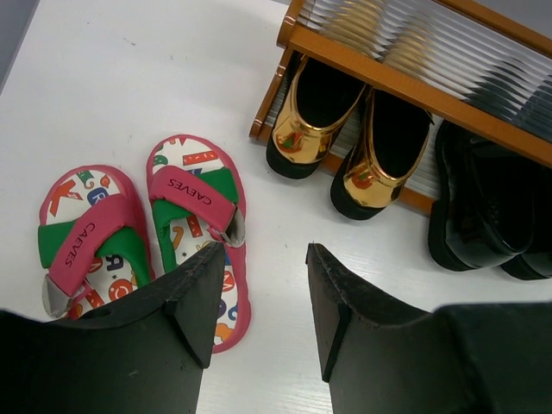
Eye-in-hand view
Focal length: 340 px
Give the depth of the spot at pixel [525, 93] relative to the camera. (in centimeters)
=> about 35.7 centimeters
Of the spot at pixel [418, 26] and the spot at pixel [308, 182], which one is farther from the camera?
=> the spot at pixel [308, 182]
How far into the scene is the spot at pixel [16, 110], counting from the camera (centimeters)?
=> about 41.4 centimeters
